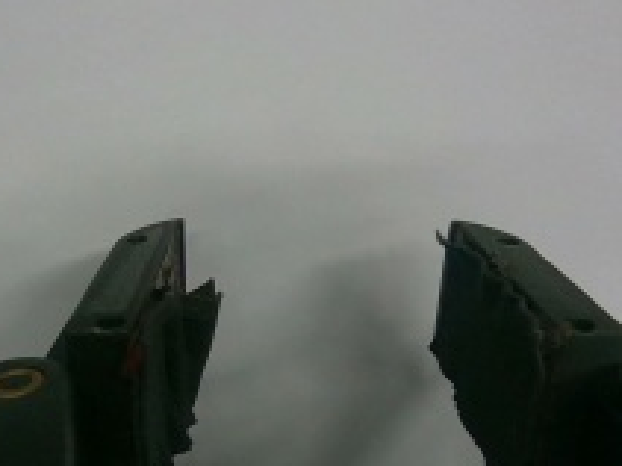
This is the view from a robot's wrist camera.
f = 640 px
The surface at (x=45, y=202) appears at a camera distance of 13.4 cm.
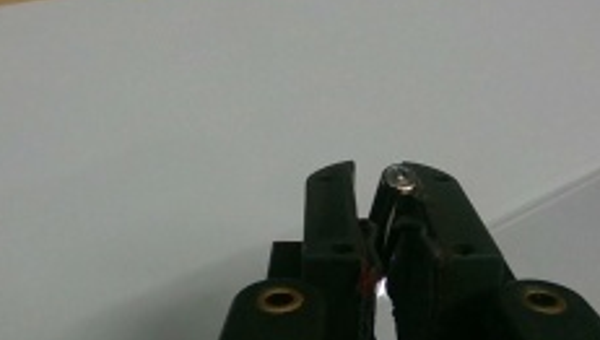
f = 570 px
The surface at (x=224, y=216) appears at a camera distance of 16.5 cm.
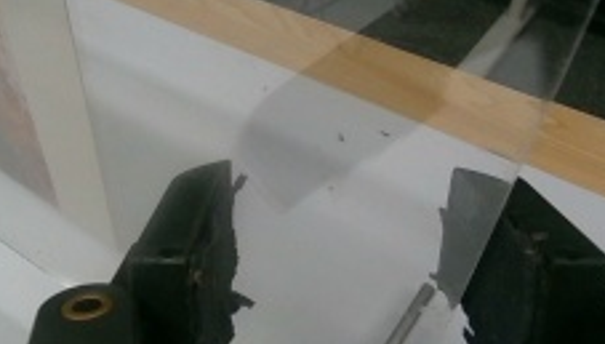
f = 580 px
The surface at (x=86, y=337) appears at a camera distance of 6.4 cm.
